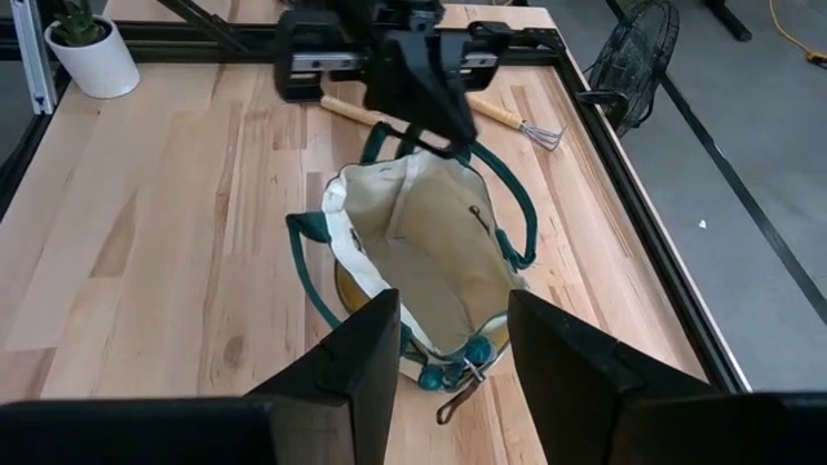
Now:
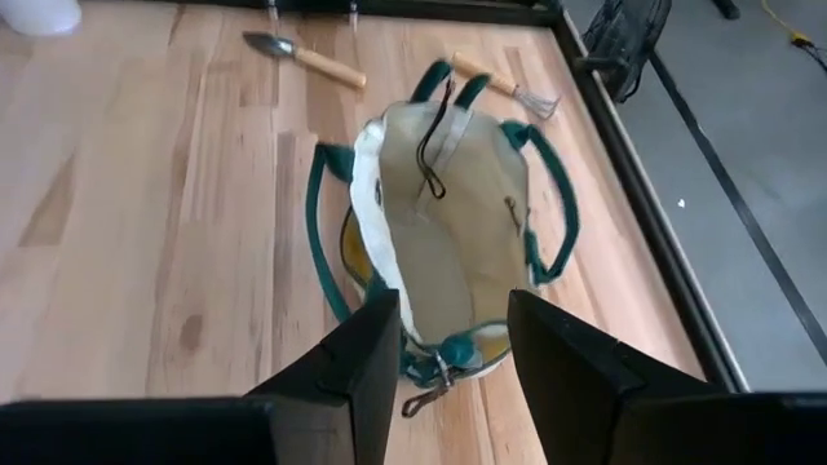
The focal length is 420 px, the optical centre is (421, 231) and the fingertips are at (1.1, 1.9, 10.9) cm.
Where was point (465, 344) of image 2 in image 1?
[483, 343]
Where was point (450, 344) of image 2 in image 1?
[472, 346]
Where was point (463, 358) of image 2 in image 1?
[484, 356]
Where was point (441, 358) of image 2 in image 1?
[468, 361]
